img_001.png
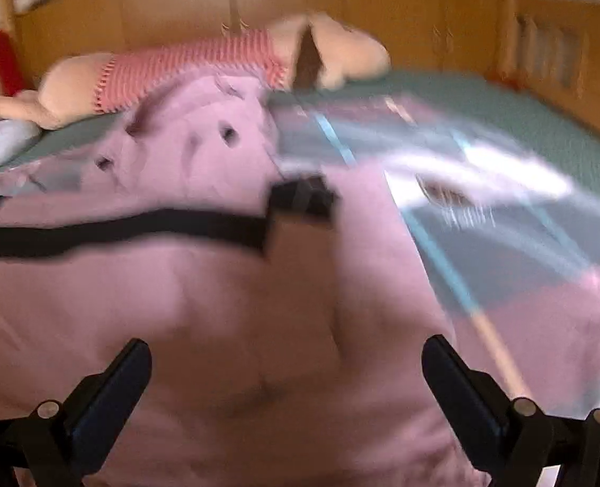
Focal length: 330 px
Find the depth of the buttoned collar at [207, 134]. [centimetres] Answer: 35.0 centimeters
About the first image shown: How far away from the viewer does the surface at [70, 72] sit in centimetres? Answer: 69.5 centimeters
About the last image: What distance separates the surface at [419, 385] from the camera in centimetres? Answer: 15.6 centimeters
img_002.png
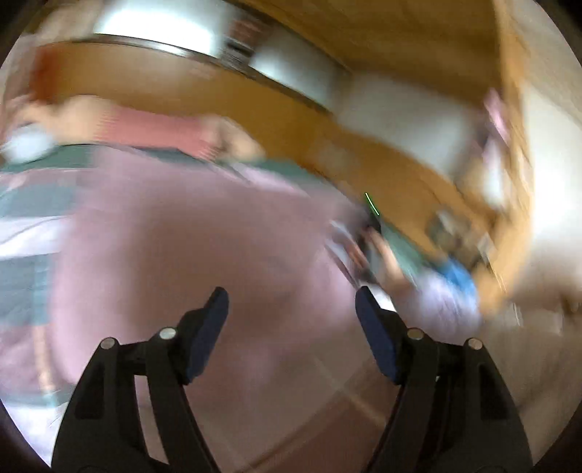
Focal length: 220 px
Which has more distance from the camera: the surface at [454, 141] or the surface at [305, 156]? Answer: The surface at [305, 156]
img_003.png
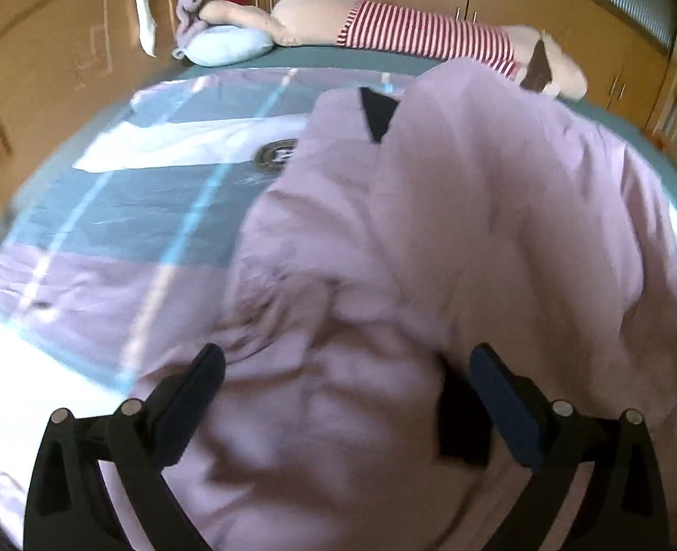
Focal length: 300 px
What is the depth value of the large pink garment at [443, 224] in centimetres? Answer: 15.4 centimeters
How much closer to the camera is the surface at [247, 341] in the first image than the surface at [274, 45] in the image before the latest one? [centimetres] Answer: 89.5 centimeters
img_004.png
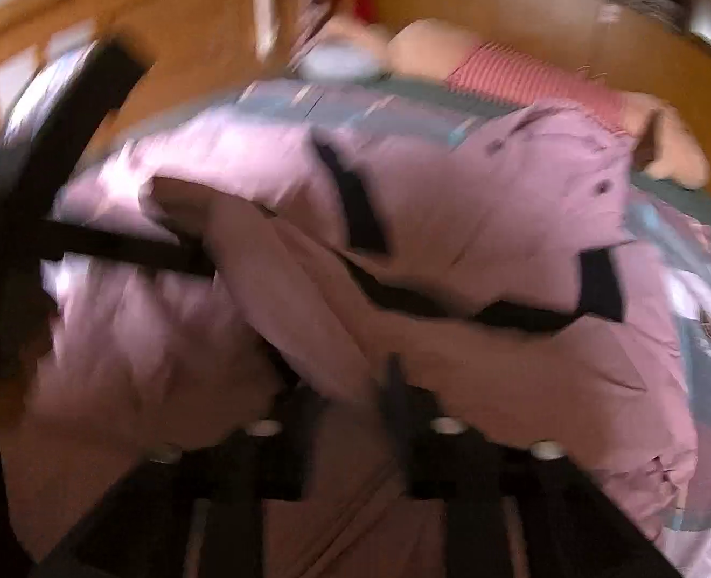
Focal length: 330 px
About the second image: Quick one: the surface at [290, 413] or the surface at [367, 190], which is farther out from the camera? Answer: The surface at [367, 190]
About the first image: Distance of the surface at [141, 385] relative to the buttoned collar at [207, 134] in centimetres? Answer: 31.5 centimeters
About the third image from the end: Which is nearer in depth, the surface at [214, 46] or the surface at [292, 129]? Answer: The surface at [214, 46]
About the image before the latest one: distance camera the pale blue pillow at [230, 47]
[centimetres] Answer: 56.5 centimeters
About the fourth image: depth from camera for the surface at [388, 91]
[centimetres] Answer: 76.3 centimeters
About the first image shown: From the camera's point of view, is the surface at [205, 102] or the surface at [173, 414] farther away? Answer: The surface at [205, 102]
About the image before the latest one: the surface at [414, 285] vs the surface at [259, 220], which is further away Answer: The surface at [259, 220]
